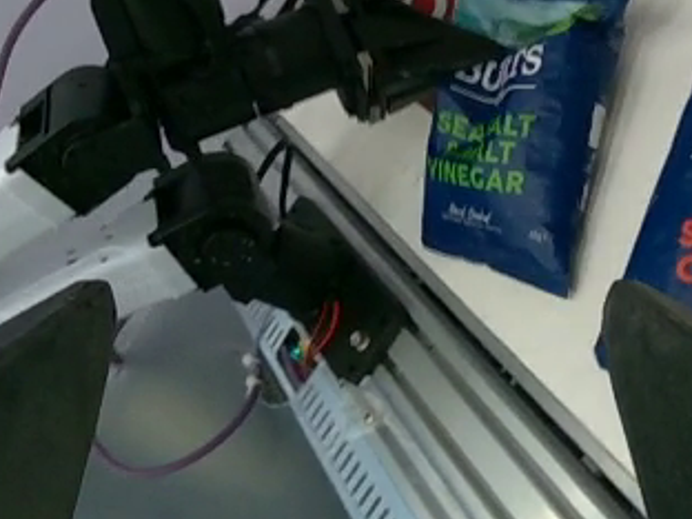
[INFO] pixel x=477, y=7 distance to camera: 55.9 centimetres
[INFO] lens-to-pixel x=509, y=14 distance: 53.3 centimetres
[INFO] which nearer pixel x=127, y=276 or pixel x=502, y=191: pixel x=502, y=191
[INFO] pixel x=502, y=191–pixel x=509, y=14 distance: 11.8 centimetres
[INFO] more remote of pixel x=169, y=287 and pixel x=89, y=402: pixel x=169, y=287
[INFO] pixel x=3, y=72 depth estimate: 75.2 centimetres
